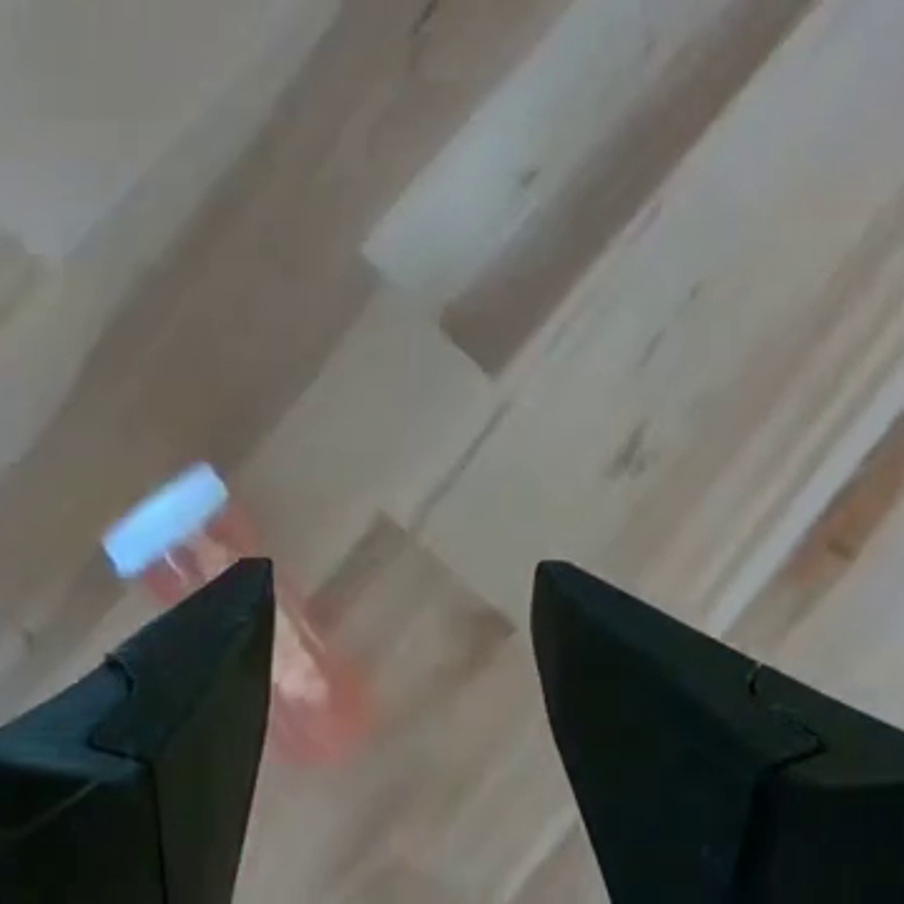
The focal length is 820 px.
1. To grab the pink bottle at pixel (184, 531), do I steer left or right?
left
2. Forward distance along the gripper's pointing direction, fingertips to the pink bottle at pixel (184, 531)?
roughly 6.4 centimetres
